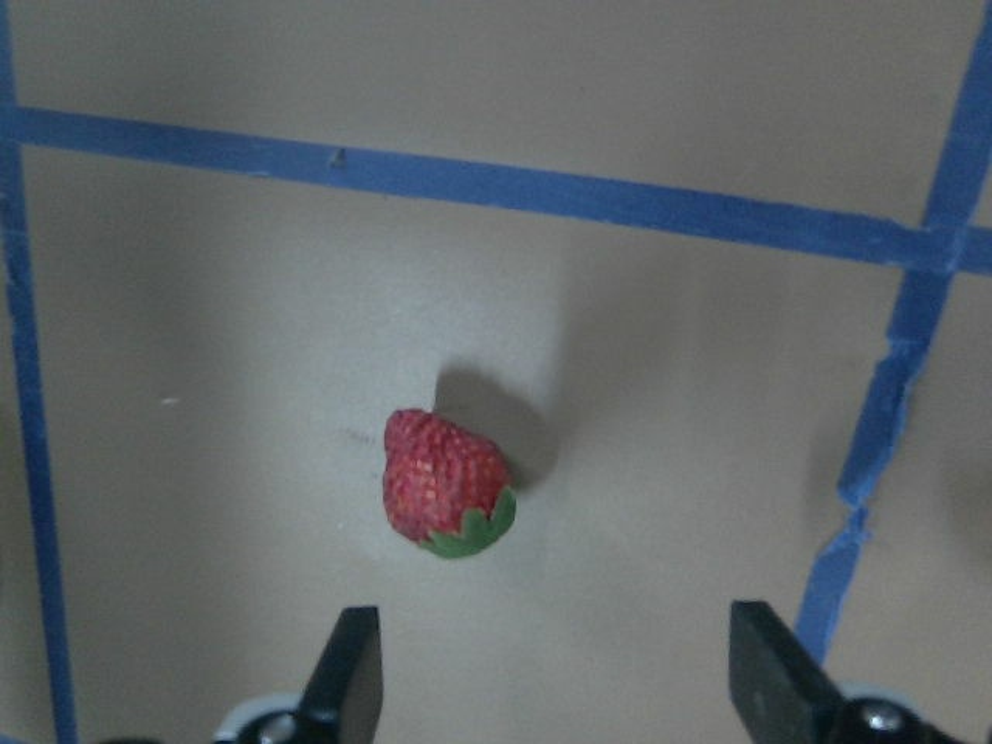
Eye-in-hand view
pointing line of jaws within 4.9 cm of the strawberry
True or false?
Answer: True.
